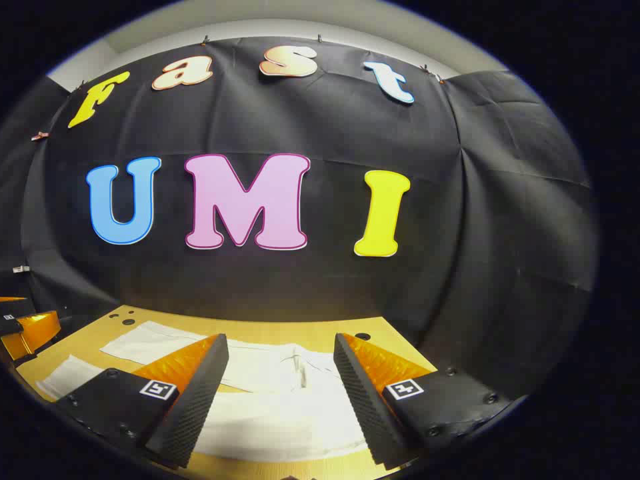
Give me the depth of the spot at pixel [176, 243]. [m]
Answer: 0.523 m
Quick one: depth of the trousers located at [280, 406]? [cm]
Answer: 30.5 cm
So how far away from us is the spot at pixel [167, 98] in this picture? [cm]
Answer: 38.5 cm
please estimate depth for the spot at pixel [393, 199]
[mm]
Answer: 673 mm
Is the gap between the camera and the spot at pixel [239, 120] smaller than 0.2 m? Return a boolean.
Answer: false
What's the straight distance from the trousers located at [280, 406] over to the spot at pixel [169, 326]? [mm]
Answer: 485 mm
